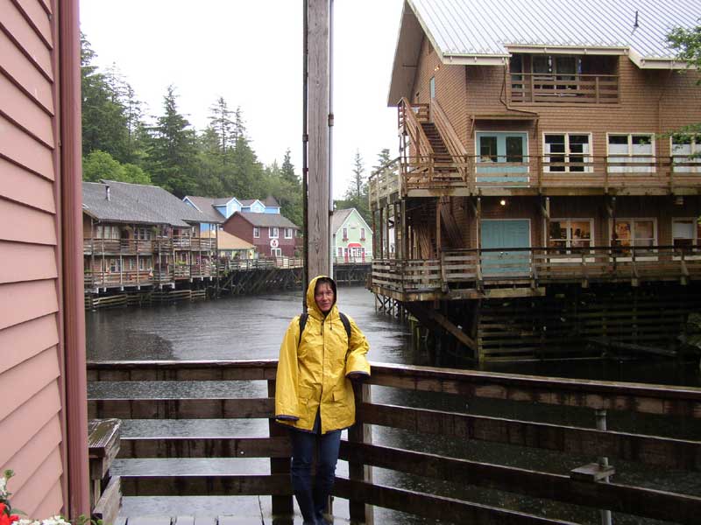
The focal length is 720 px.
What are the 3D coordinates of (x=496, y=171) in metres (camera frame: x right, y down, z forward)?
(4.64, -2.88, 22.89)

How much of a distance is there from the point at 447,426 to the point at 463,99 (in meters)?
20.0

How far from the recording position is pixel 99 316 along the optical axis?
130 feet

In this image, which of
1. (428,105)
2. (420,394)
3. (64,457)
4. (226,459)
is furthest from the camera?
(428,105)

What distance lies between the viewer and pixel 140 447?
14.4 feet

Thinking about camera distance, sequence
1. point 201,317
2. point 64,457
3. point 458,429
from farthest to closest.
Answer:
point 201,317 > point 458,429 > point 64,457

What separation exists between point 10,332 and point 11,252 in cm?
26

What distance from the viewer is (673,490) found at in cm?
938

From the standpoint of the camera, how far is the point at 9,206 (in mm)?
2342

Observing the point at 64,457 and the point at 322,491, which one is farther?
the point at 322,491

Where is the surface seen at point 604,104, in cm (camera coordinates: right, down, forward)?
(821, -512, 2333)

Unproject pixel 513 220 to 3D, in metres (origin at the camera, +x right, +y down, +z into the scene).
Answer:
(5.14, -1.32, 22.80)

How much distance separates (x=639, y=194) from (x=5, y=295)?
21738 millimetres

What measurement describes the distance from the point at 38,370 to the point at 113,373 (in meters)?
1.87

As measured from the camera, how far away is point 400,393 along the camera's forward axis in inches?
660

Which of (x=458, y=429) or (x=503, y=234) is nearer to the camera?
(x=458, y=429)

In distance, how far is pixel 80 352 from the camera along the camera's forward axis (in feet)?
9.73

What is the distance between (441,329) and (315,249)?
56.8ft

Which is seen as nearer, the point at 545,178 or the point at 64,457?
the point at 64,457

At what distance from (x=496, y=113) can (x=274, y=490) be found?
19770 millimetres

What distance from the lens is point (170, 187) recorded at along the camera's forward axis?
79375 mm

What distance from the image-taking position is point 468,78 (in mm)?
22594

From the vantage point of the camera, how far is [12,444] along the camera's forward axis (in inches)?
90.1
